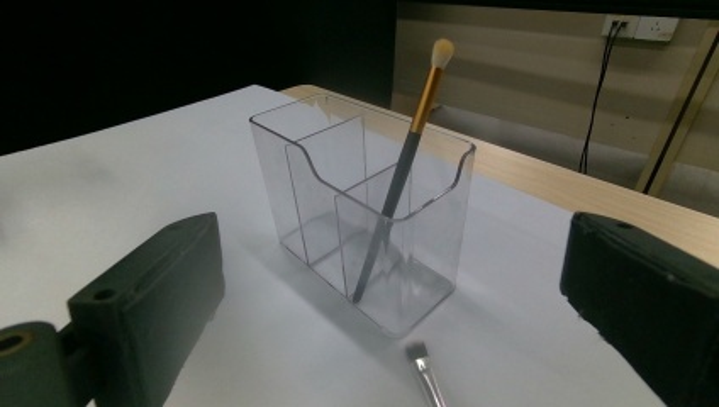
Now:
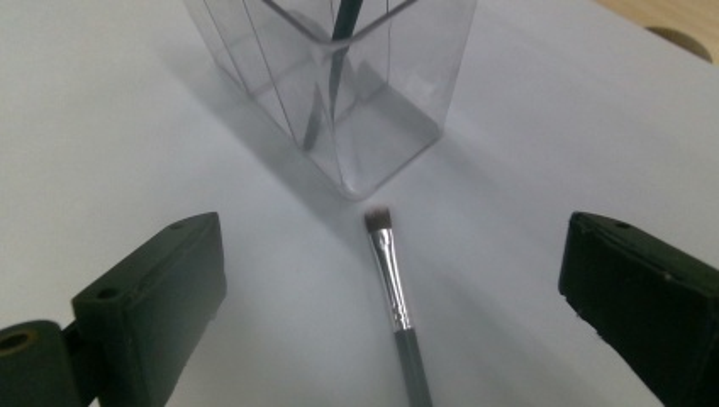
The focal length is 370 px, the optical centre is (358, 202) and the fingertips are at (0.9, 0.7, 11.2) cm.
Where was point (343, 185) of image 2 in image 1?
[386, 328]
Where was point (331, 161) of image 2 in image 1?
[376, 308]
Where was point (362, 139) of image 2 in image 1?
[399, 291]
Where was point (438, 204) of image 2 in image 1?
[461, 338]
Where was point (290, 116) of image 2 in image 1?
[346, 273]
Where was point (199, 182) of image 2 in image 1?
[268, 328]
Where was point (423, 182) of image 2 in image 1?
[446, 323]
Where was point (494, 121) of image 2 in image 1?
[491, 279]
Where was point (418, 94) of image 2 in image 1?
[434, 262]
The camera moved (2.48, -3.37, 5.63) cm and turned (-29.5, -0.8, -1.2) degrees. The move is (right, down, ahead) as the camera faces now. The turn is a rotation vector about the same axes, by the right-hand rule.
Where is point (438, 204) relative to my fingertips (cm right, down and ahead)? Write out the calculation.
In image 1: (461, 338)
Lens distortion: small
Corrected for the turn = (461, 338) rotated by (29.5, 0.8, 1.2) degrees = (461, 144)
Shift in y = 144 - 204 = -60 px
Pixels from centre = 144 - 202 = -58 px
Depth = (focal length * move down - pixels from centre * move ahead) / shift = (370 * (-3.37) - (-58) * 5.63) / (-60) = (-1246.9 - (-326.54)) / (-60) = -920.36 / (-60) = 15.3 cm
Right of the camera = (x - centre x) * depth / focal length = (438 - 358) * 15.3 / 370 = 3.3 cm
Down from the camera = (y - centre y) * depth / focal length = (204 - 202) * 15.3 / 370 = 0.1 cm
From the fingertips = (right, down, depth) - fingertips = (3.3, 0.1, 15.3) - (0.9, 0.7, 11.2) = (2.4, -0.6, 4.1) cm
Would closing now pinch that exact spot? no
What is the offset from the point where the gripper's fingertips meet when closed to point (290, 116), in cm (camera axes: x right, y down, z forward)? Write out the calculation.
In image 1: (346, 273)
Lens distortion: small
Corrected for the turn = (346, 273) rotated by (29.5, 0.8, 1.2) degrees = (351, 77)
Shift in x = 351 - 290 = 61 px
Pixels from centre = 351 - 358 = -7 px
Depth = (focal length * move right - pixels from centre * move ahead) / shift = (370 * 2.48 - (-7) * 5.63) / 61 = (917.6 - (-39.41)) / 61 = 957.01 / 61 = 15.7 cm
Right of the camera = (x - centre x) * depth / focal length = (290 - 358) * 15.7 / 370 = -2.9 cm
Down from the camera = (y - centre y) * depth / focal length = (116 - 202) * 15.7 / 370 = -3.6 cm
From the fingertips = (right, down, depth) - fingertips = (-2.9, -3.6, 15.7) - (0.9, 0.7, 11.2) = (-3.8, -4.3, 4.5) cm
Would closing now pinch that exact spot? no
